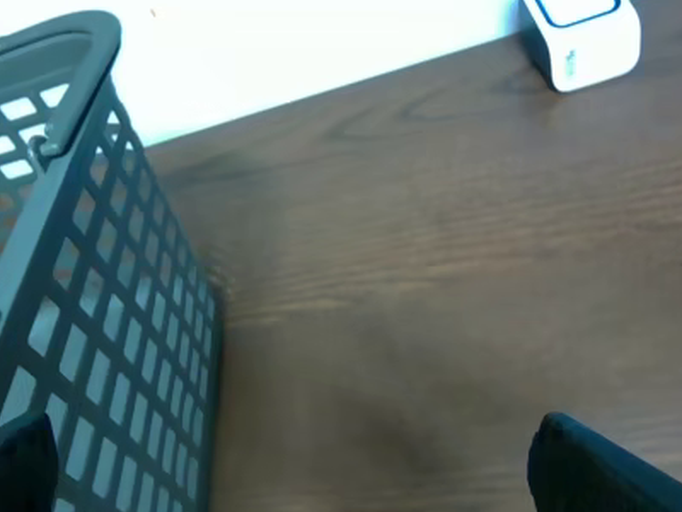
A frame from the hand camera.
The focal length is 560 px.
farthest of the spot at pixel <28, 466> and the spot at pixel <188, 210>: the spot at pixel <188, 210>
spatial distance the spot at pixel <440, 154> to the spot at pixel <28, 466>: 53.9 centimetres
the spot at pixel <99, 2> observed depth: 60.7 centimetres
measured depth of the spot at pixel <295, 347>: 47.5 centimetres
the spot at pixel <161, 111> depth from viewpoint: 72.3 centimetres
the spot at pixel <210, 159> z-depth: 68.9 centimetres
camera-to-spot at pixel <440, 154> distance: 58.2 centimetres
